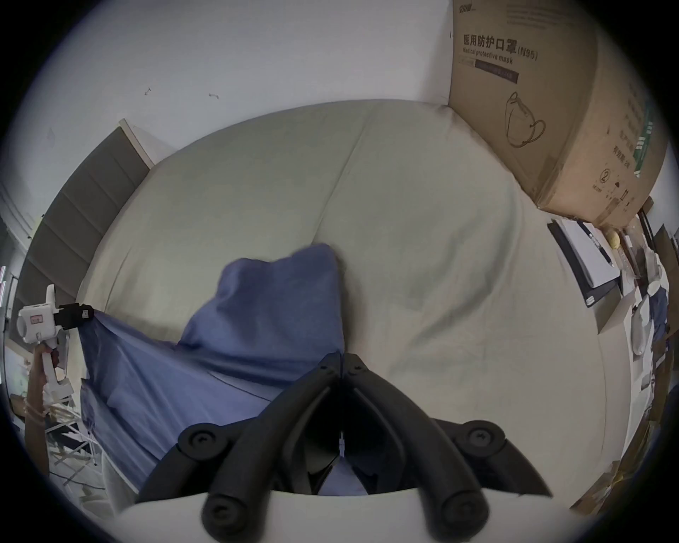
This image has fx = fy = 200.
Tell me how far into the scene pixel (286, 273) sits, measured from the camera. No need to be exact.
22 cm
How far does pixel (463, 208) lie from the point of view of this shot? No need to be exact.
25 cm
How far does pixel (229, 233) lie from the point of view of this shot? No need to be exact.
28 cm
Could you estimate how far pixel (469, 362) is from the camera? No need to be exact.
16 cm
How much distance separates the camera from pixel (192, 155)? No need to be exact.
53 cm
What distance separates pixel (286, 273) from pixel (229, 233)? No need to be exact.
14 cm
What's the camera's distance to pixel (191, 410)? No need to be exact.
16 cm
